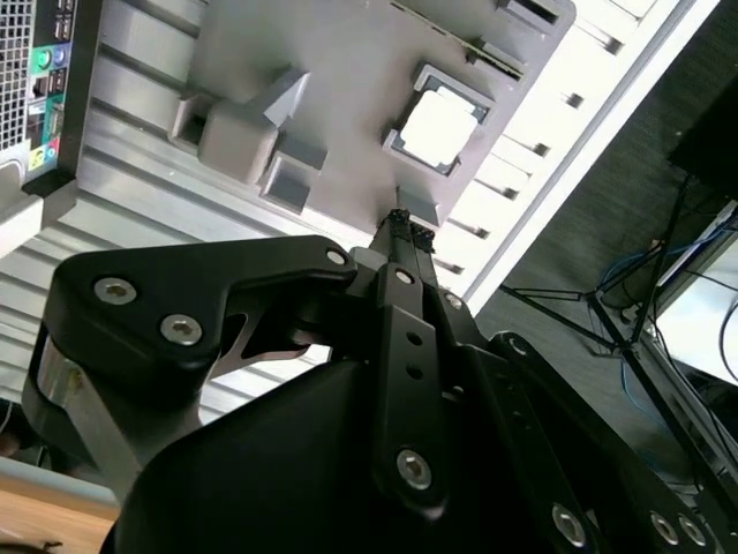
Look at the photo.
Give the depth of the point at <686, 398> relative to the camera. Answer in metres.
Roughly 1.087 metres.

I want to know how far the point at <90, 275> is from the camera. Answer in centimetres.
It's 7.4 centimetres away.

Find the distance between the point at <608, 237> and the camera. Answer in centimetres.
Around 130.9 centimetres.

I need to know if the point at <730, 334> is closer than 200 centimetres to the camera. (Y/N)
Y

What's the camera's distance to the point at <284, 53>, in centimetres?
Around 31.0 centimetres.

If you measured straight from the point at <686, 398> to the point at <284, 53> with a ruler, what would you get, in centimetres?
~121.8 centimetres

